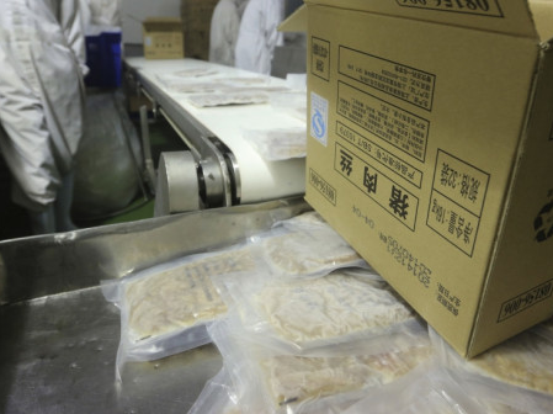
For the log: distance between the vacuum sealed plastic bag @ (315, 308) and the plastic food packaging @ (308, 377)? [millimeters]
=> 92 millimetres.
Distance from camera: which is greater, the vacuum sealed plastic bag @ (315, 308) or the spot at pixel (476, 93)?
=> The vacuum sealed plastic bag @ (315, 308).
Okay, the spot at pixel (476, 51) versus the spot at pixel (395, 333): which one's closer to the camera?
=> The spot at pixel (476, 51).
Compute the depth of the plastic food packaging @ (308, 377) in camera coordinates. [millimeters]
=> 529 millimetres.
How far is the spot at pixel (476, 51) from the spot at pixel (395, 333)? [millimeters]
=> 353 millimetres.
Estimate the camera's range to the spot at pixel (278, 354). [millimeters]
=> 549 millimetres.
